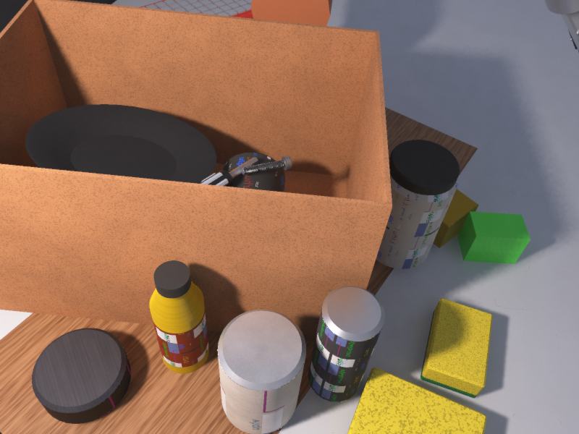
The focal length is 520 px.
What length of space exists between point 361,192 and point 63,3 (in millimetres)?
382

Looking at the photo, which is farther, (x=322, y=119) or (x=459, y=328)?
(x=322, y=119)

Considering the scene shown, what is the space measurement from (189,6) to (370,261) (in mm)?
735

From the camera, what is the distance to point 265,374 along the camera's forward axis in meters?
0.419

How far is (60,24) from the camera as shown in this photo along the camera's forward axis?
1.928 ft

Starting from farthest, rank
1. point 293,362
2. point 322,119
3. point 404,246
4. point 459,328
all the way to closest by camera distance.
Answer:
point 322,119 > point 404,246 > point 459,328 > point 293,362

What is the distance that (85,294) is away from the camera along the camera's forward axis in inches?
20.73

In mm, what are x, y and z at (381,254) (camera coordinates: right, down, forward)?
(108, 44, 620)

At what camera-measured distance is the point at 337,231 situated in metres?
0.424

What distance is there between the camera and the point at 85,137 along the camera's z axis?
576 millimetres

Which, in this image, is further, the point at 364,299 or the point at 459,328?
the point at 459,328

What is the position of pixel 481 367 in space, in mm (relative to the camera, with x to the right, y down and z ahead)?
(192, 151, 523)

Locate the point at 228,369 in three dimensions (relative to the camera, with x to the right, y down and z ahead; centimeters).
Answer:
(-4.9, 12.2, 42.1)

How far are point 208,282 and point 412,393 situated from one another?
0.221 metres

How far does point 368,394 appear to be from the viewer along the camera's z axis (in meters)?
0.494

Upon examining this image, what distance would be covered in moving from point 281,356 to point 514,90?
69.9 cm

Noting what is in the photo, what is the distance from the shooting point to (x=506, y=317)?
23.59 inches

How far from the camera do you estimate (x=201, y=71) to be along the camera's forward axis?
0.620m

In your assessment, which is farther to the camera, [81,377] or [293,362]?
[81,377]

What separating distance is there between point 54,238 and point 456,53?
792 mm

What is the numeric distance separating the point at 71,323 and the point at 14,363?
0.209 feet

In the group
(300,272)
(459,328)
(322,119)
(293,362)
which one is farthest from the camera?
(322,119)

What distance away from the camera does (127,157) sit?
1.858 feet
